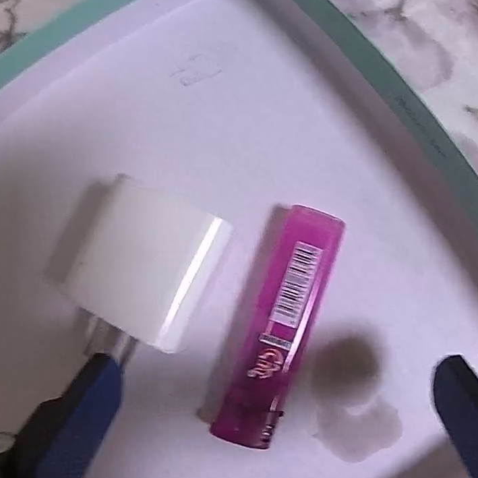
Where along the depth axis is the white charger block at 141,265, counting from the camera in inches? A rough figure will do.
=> ~5 inches
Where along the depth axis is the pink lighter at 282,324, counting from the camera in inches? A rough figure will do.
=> ~5 inches
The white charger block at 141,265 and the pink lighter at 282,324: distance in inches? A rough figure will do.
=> ~2 inches
